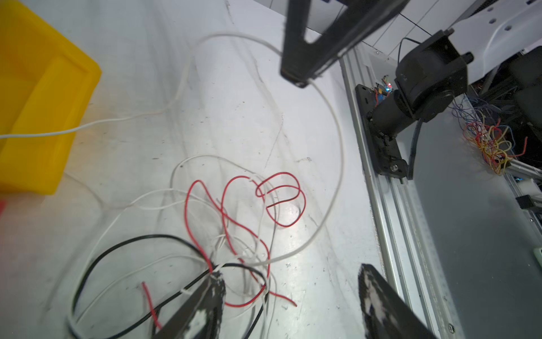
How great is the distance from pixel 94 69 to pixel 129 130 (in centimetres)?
5.1

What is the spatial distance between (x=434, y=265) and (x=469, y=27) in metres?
0.308

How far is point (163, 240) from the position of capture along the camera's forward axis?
16.5 centimetres

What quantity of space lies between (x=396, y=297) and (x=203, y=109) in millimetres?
241

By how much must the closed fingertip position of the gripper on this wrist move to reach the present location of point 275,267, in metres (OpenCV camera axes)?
(-0.005, 0.042, 0.099)

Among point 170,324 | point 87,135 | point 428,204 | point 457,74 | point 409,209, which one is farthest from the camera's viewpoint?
point 428,204

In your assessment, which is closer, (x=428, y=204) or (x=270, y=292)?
(x=270, y=292)

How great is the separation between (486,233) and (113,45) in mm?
678

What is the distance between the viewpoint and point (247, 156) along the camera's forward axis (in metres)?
0.232

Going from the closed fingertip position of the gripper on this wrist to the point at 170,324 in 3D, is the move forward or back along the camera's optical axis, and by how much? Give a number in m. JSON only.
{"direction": "back", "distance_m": 0.034}

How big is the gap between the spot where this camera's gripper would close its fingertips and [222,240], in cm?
10.5

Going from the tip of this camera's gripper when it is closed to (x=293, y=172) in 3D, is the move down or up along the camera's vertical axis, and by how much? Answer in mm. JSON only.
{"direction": "up", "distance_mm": 47}

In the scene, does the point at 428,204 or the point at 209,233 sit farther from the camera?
the point at 428,204

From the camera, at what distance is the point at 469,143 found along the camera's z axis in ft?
1.753

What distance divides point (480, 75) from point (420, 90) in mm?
65

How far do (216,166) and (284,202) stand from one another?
0.088 metres

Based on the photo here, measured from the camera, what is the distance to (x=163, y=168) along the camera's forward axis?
188mm

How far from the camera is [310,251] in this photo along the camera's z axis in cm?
21.7

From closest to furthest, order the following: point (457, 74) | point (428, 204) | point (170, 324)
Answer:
point (170, 324) → point (457, 74) → point (428, 204)

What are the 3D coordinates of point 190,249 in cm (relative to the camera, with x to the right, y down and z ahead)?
(-8.0, 6.6, 17.1)

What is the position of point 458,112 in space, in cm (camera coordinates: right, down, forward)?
(55.9, -17.1, 59.8)

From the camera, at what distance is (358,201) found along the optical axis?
10.92 inches

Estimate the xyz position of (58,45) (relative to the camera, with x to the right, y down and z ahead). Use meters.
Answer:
(-0.169, -0.089, 0.146)

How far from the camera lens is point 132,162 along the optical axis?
179 mm

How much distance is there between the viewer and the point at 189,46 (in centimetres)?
26.2

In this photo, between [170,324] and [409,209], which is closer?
[170,324]

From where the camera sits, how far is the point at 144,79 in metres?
0.216
